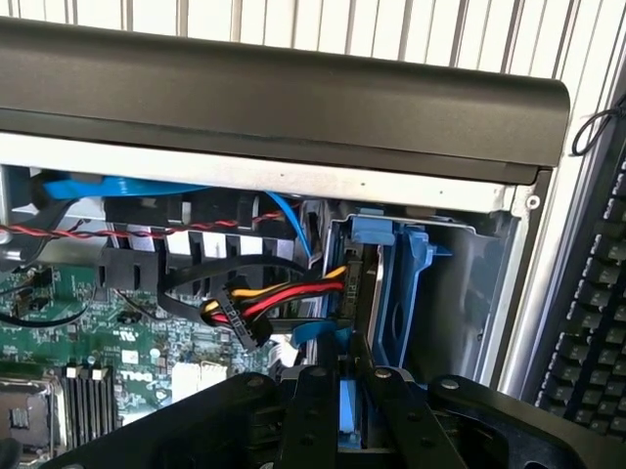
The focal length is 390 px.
- distance from camera to the disk at pixel <364, 294>?
Options: 4.8cm | 16.9cm | 9.0cm
- 16.9cm
- The spot at <150, 88> — depth?
Options: 118.1cm | 12.7cm | 26.8cm | 56.2cm
- 12.7cm
- Let me check the distance from the disk at pixel <364, 294> to the black keyboard at pixel <597, 353>.
Options: 26.1cm | 56.6cm
- 26.1cm
